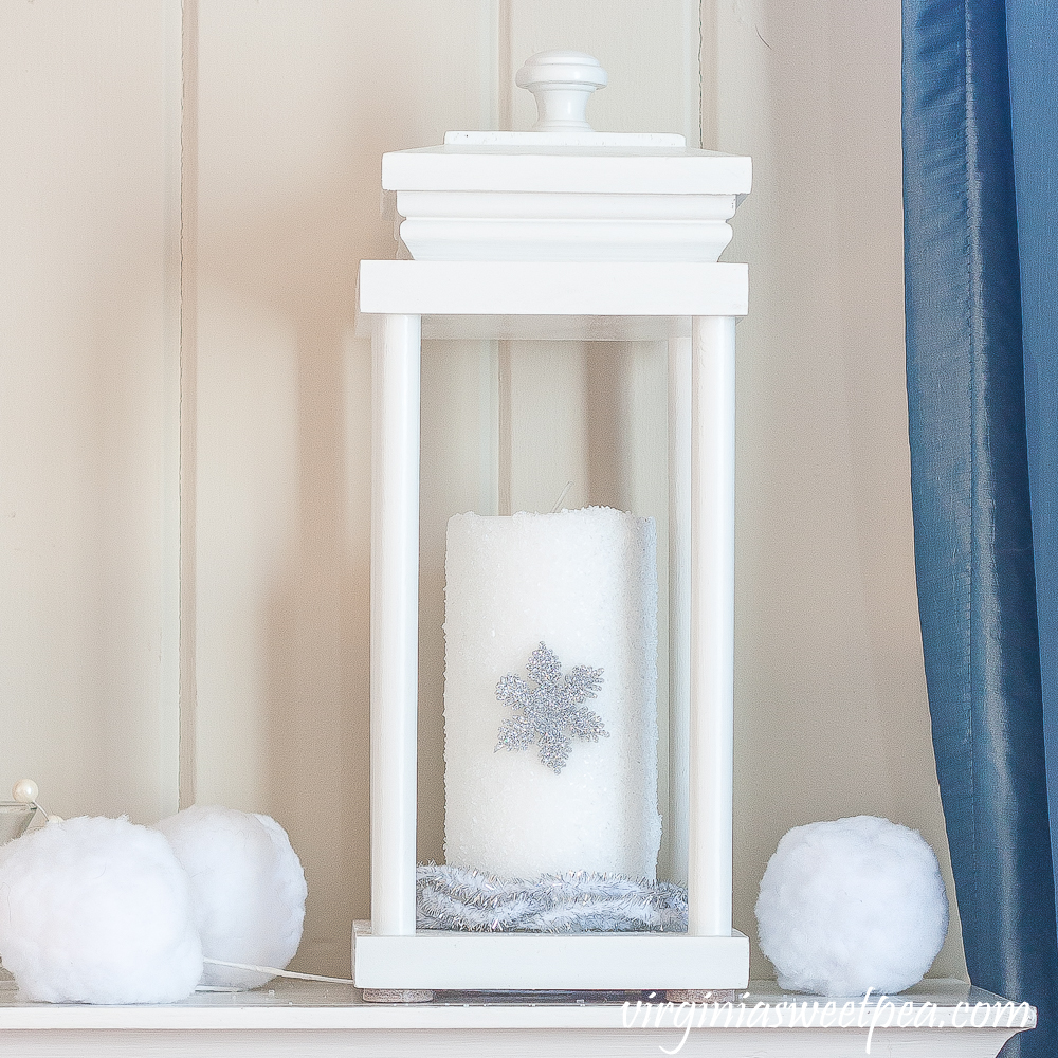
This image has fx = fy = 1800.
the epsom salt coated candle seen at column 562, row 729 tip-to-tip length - 0.136m
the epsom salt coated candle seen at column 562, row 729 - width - 0.080m
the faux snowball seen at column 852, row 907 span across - 0.071m
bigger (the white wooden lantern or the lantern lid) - The white wooden lantern
